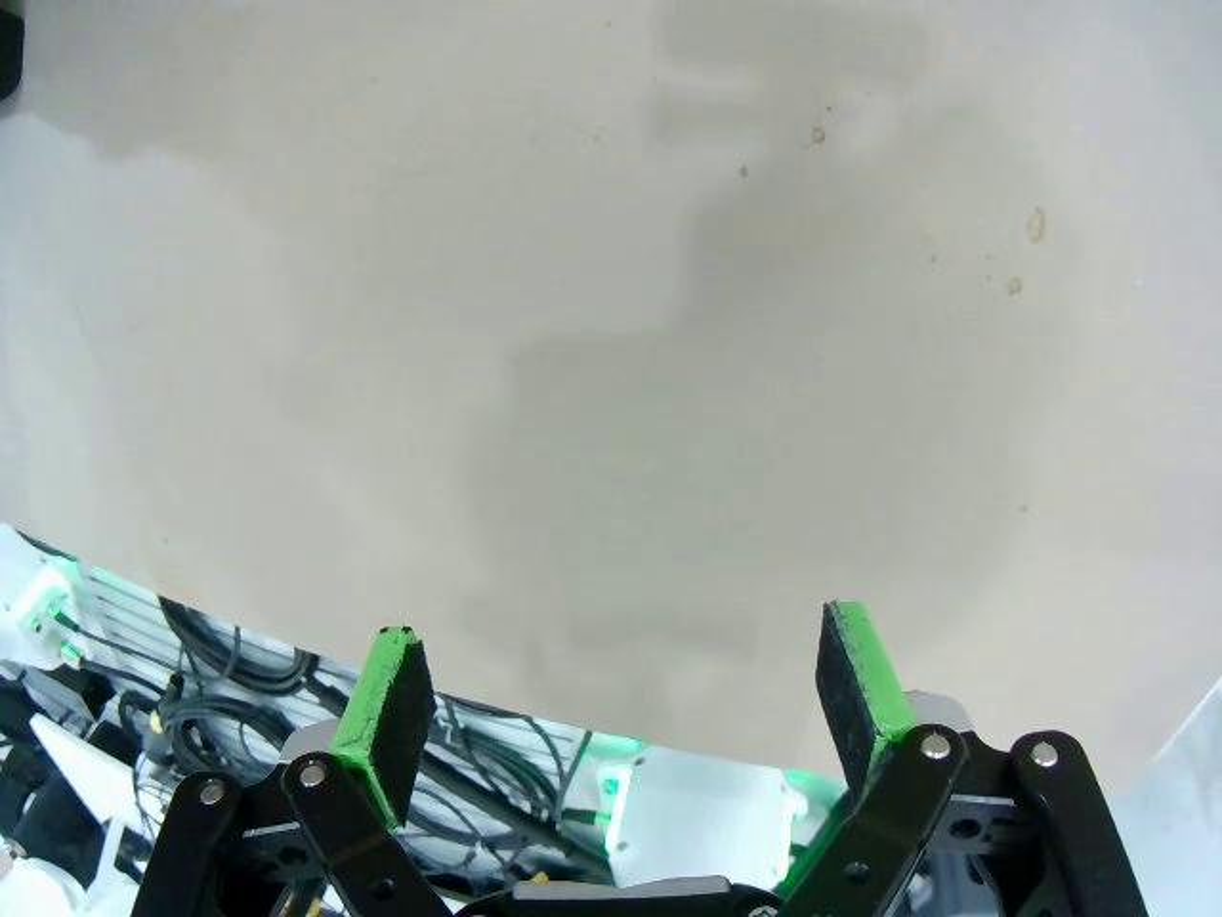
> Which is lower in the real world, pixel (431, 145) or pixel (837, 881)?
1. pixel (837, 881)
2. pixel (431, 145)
2.
